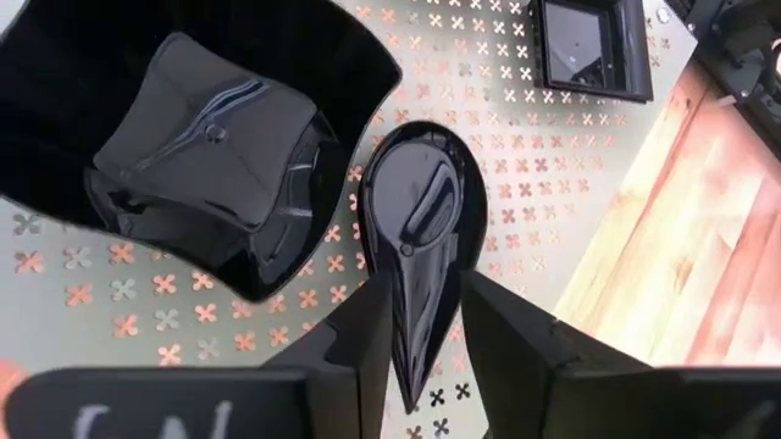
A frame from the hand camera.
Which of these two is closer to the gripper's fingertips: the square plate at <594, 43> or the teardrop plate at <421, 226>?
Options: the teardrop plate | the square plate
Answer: the teardrop plate
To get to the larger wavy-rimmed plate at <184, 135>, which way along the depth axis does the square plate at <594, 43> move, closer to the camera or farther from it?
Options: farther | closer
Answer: closer
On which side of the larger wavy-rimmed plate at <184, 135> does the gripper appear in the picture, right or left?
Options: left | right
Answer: right
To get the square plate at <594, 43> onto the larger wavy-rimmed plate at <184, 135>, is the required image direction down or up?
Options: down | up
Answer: down
